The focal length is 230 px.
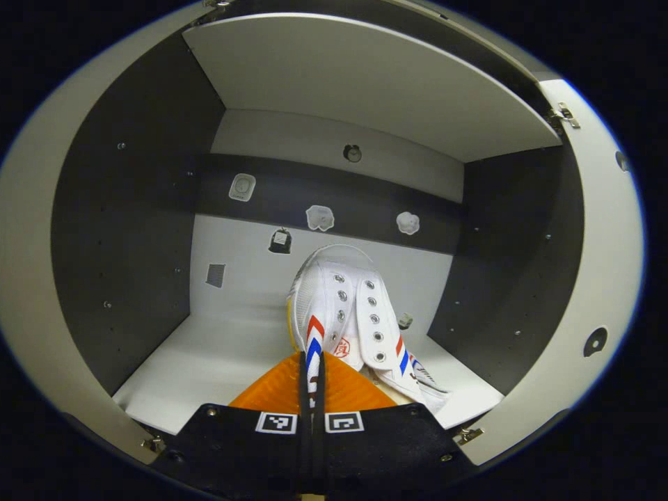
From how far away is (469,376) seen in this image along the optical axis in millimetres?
245

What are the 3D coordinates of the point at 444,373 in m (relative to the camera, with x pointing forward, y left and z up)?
(0.263, -0.177, -0.212)

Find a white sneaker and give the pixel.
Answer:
(347, 306)

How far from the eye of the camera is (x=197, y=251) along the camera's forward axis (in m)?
0.295

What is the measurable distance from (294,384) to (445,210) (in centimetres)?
38.8

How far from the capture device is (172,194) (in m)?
0.205

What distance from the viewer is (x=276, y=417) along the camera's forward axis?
0.195 feet

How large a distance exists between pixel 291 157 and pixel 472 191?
1.101ft

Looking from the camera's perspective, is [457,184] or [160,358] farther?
[457,184]

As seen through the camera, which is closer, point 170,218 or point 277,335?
point 170,218

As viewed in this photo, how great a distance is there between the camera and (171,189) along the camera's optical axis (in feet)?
0.655

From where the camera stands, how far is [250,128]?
0.278 metres

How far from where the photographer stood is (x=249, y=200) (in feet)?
0.974

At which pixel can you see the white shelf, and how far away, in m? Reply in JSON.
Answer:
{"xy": [201, 355], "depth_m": 0.223}

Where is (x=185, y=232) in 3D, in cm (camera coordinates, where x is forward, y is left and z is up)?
(26.2, 20.8, 2.9)

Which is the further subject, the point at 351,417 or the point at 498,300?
the point at 498,300

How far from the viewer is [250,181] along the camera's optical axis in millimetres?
292

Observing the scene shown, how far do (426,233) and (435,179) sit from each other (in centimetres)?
11.4

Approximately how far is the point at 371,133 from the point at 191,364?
464 mm
